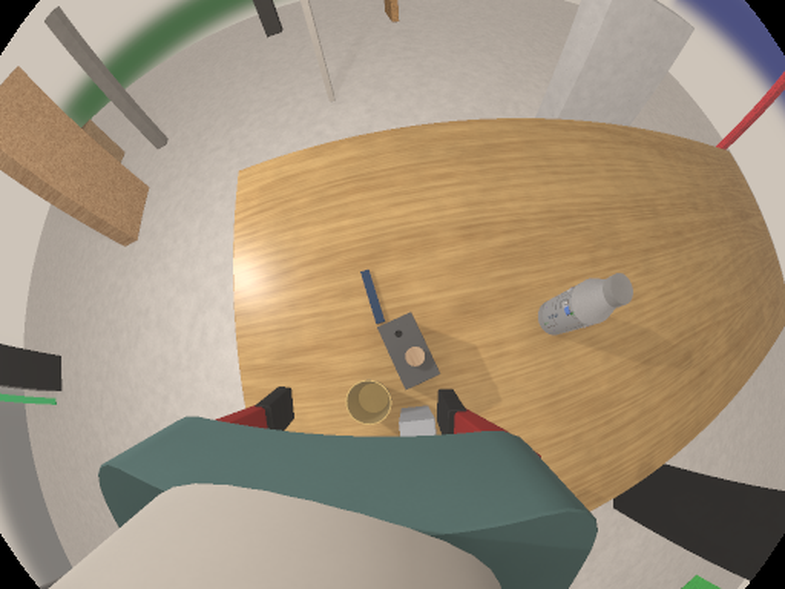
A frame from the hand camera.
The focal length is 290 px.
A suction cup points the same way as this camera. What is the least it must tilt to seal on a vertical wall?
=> Roughly 75 deg
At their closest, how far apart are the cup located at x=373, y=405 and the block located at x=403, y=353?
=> Roughly 18 mm
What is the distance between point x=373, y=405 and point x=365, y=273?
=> Roughly 166 mm
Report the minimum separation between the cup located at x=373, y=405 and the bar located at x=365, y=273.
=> Roughly 70 mm
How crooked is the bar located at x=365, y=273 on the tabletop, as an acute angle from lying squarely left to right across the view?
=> Roughly 72 deg
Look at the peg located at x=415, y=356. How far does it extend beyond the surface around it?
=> Roughly 8 mm
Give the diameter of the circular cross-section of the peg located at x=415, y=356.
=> Roughly 19 mm
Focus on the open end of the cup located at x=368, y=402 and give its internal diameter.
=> Roughly 46 mm
